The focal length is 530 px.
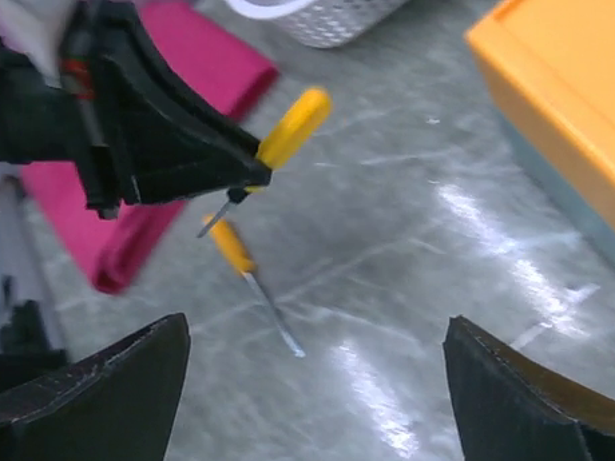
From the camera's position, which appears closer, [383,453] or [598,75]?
[598,75]

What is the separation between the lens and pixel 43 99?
10.77 inches

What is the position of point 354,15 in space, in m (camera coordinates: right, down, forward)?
(0.040, -0.180, 0.448)

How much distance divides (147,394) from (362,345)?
296 millimetres

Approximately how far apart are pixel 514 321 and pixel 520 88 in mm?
172

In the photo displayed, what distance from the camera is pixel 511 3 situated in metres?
0.253

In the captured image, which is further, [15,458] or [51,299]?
[51,299]

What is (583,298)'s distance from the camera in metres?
0.330

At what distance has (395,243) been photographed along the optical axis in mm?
409

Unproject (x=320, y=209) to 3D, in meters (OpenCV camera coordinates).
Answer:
(0.011, -0.018, 0.454)

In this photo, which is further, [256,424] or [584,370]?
[256,424]

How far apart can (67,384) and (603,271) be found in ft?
1.088

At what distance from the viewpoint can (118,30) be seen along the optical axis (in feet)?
0.891

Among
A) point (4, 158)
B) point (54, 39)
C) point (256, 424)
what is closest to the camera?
point (54, 39)

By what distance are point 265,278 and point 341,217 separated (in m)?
0.087

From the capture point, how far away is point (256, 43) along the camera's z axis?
554 mm

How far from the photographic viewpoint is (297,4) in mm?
413

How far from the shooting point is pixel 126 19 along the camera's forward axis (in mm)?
274

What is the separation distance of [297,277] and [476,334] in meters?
0.331

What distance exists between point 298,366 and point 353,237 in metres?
0.114

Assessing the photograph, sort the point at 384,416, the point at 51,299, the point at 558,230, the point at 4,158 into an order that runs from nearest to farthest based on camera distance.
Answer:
the point at 4,158
the point at 558,230
the point at 384,416
the point at 51,299

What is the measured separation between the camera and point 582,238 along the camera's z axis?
0.341 meters

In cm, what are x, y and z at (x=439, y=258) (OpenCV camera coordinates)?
(9.8, 2.1, 38.7)
